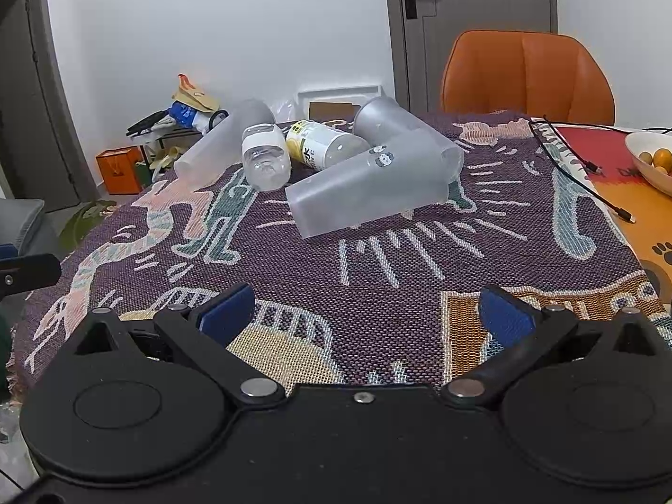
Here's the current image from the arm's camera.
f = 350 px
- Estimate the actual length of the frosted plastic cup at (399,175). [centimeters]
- My estimate is 14.9 cm.
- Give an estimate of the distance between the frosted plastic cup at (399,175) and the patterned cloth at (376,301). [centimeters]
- Close to 11.9 cm.
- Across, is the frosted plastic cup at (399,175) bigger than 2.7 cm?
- Yes
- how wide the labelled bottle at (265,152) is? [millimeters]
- 59 mm, roughly.
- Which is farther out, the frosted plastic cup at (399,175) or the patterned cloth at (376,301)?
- The frosted plastic cup, by depth.
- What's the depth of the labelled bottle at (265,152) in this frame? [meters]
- The depth is 0.416 m.
